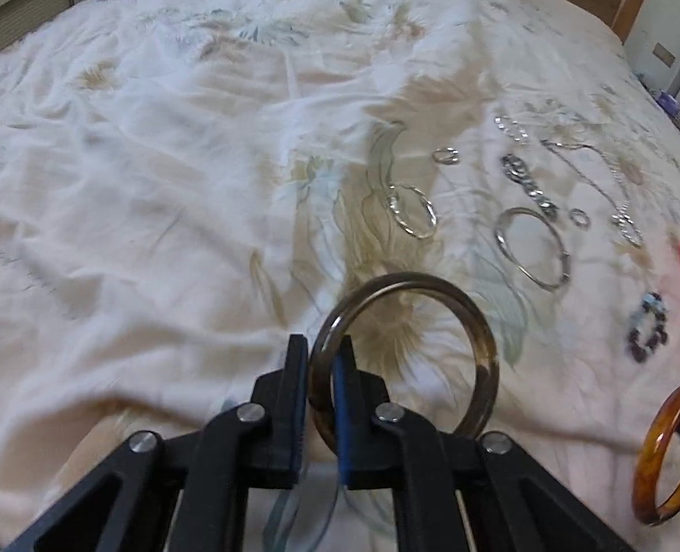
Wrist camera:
What's the depth to the surface at column 243, row 168?
18.4 centimeters

What is the distance between the camera and the surface at column 71, row 385?
10.8 centimeters

depth of the surface at column 124, row 288
14.0 centimeters

Depth check: which is nearer the camera, the surface at column 536, row 297 or the surface at column 412, row 167?
the surface at column 536, row 297

Quick sanity check: the surface at column 78, row 376 more than 30 centimeters out from the camera?
no

how far away is the surface at column 324, row 530 from the camera in this shot
11.1 centimeters

How much distance lies between the surface at column 243, row 168 and the surface at column 124, row 288, point to point?
9.2 centimeters

